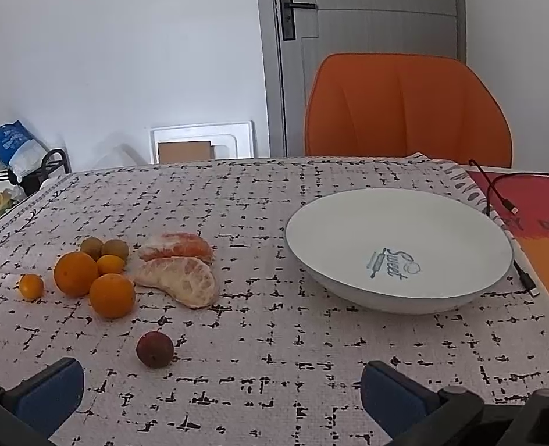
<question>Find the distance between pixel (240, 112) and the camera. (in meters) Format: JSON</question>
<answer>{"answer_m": 1.87}</answer>
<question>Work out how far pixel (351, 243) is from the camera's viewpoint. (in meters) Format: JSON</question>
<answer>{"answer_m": 0.42}</answer>
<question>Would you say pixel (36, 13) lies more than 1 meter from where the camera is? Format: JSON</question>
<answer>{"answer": true}</answer>
